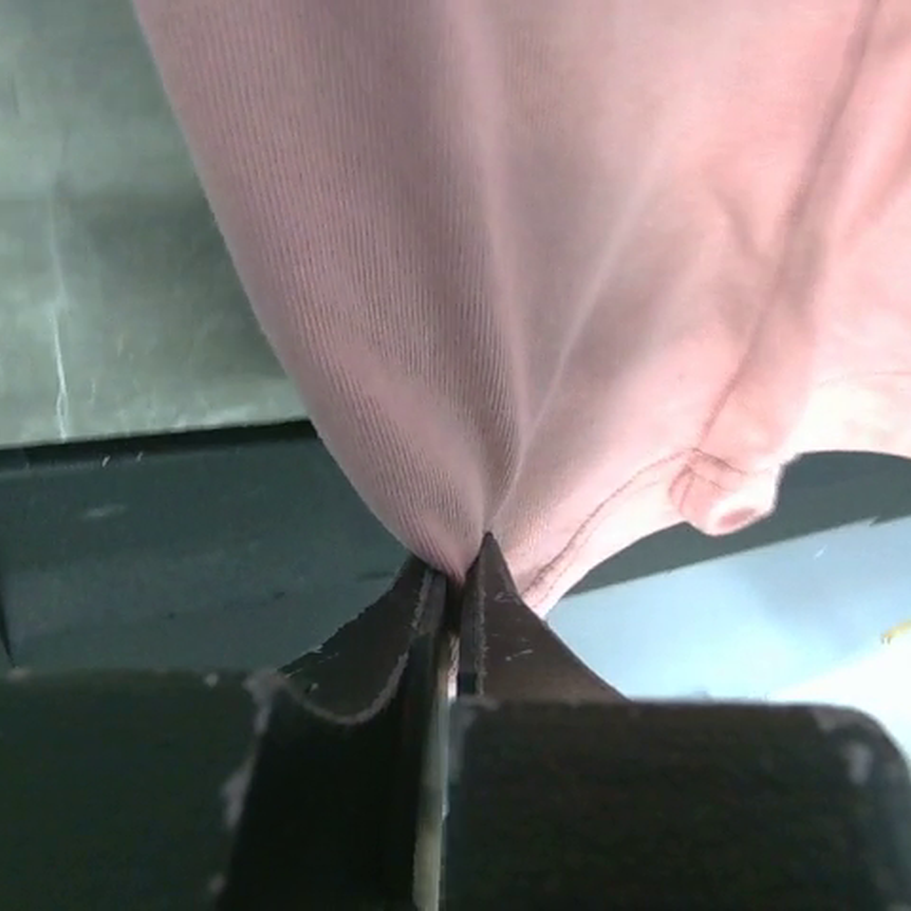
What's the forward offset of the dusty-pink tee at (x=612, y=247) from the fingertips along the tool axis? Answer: 4.9 cm
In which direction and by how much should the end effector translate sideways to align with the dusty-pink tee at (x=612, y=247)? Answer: 2.9 cm right
